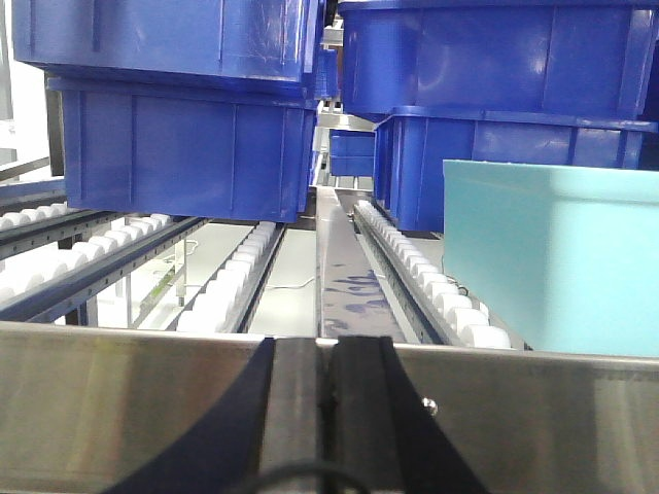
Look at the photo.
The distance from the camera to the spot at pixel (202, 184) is 0.692 metres.
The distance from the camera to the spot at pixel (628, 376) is 0.228 metres.
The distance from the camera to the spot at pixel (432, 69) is 0.712 metres.
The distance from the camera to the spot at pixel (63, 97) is 0.662 metres.
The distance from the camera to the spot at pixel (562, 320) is 0.261 metres.
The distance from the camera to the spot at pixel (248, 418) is 0.082 metres.
